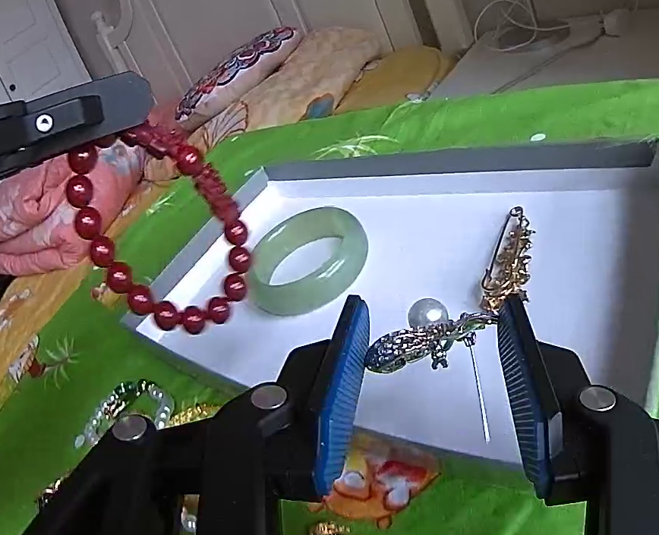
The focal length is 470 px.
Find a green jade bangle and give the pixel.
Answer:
[310,260]

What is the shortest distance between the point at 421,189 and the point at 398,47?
914 millimetres

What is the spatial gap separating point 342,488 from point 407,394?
0.05m

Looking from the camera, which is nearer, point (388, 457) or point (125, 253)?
point (388, 457)

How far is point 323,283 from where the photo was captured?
24.9 cm

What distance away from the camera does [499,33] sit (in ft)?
2.77

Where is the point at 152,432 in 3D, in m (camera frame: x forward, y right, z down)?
(0.081, -0.034, 0.032)

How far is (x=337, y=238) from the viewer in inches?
11.78

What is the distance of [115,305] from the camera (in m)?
0.39

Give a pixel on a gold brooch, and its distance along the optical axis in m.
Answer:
(511, 256), 0.211 m

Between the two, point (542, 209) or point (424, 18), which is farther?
point (424, 18)

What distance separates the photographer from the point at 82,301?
1.404 feet

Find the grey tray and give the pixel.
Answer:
(655, 241)

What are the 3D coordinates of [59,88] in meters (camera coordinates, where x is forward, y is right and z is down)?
(1.965, -1.422, -0.809)

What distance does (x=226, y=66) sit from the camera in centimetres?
100.2

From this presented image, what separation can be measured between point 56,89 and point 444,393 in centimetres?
246.2

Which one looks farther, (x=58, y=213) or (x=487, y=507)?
(x=58, y=213)

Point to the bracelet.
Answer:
[158,241]

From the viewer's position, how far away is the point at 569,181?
8.85 inches

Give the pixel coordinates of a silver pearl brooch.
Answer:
(424,340)

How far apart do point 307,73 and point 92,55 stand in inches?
64.57

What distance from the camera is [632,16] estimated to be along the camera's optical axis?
665mm
